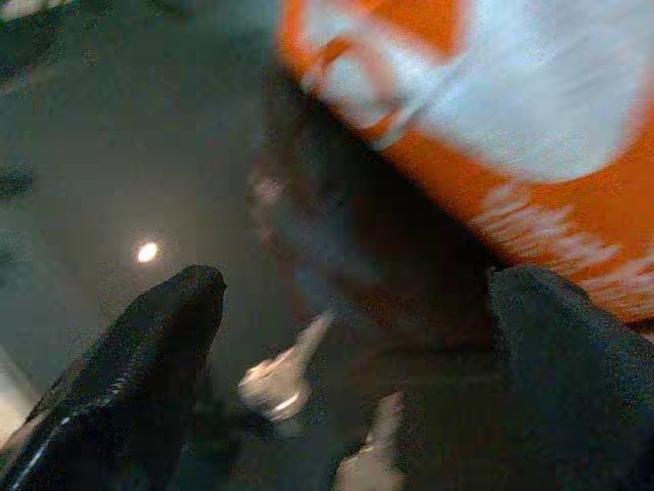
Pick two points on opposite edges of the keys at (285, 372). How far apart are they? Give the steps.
Physical size ≈ 5.4 cm
Edges: (260, 411), (323, 315)
Apparent size = √((323 - 260)² + (411 - 315)²) = 115 px
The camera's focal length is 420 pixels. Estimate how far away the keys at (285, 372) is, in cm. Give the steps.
Distance = focal length × physical size / apparent size = 420 × 5.4 / 115 = 19.7 cm
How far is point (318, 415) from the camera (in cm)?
19.3
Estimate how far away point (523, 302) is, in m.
0.090
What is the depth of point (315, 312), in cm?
20.9
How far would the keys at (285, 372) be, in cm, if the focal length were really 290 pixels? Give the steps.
Distance = focal length × physical size / apparent size = 290 × 5.4 / 115 = 13.6 cm
